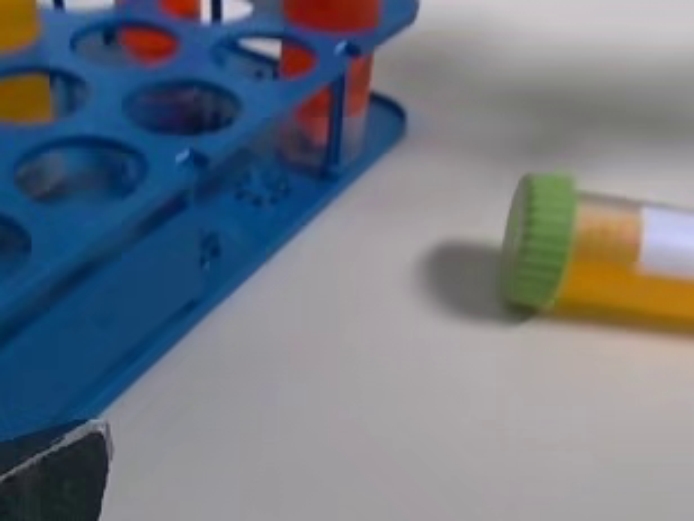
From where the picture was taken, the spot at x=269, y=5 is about 26.9 cm away.
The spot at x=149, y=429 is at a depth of 19.5 cm.
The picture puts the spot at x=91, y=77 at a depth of 22.8 cm.
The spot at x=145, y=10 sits 26.1 cm from the camera.
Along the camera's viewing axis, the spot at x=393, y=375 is 21.4 cm out.
